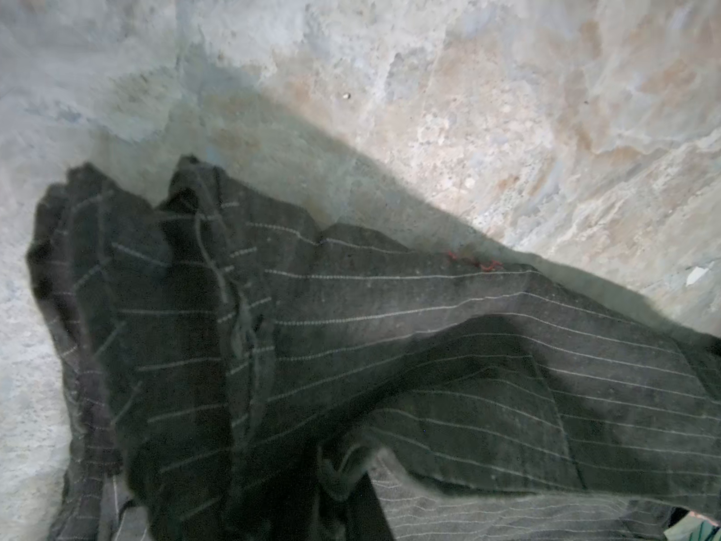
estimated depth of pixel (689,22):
16.2 cm.
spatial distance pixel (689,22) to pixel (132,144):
24.7 cm.
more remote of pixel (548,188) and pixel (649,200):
Pixel (649,200).
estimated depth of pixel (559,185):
17.1 cm.
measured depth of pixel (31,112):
8.1 cm.
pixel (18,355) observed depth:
10.1 cm.
